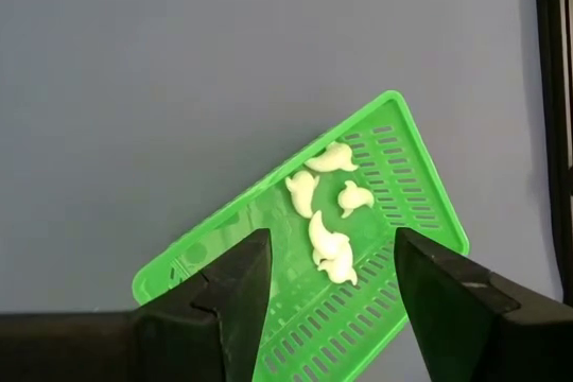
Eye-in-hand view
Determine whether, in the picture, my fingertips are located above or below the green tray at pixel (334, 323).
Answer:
Above
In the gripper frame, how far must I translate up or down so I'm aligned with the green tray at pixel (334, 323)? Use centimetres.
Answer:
Down 8.8cm
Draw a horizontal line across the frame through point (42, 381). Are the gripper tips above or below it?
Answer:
Above
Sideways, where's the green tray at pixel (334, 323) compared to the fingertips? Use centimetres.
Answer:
Right 1.1cm
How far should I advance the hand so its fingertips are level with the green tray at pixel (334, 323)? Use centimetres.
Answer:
6.6cm
